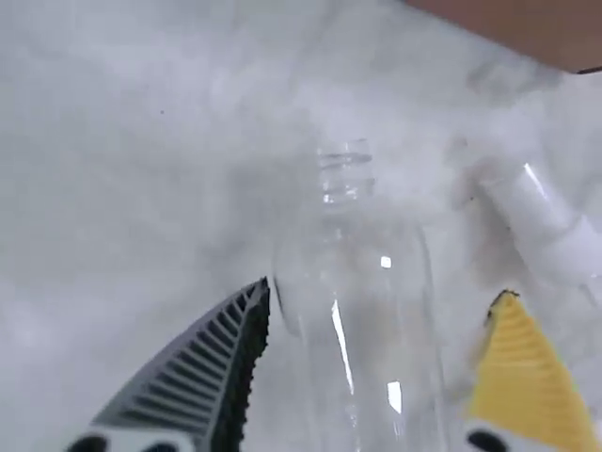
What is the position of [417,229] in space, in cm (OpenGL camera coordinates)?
(4.1, 0.0, -15.0)

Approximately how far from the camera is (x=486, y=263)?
155 millimetres

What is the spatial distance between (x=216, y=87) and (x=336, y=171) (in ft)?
0.153

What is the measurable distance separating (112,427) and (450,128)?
131 millimetres

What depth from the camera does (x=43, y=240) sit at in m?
0.129

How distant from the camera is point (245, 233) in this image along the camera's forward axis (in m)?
0.140

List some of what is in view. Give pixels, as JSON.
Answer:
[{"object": "clear bottle", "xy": [353, 236]}]

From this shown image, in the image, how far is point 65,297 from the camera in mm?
132

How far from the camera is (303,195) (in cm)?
14.1

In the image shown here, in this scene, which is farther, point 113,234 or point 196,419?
point 113,234

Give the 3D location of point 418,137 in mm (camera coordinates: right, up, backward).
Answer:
(40, 31, -146)

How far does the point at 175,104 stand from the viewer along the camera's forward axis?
0.431ft

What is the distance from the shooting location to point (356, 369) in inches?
5.97

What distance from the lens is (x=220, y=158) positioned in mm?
136

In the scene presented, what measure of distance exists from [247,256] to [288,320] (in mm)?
26

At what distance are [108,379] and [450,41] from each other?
6.22 inches
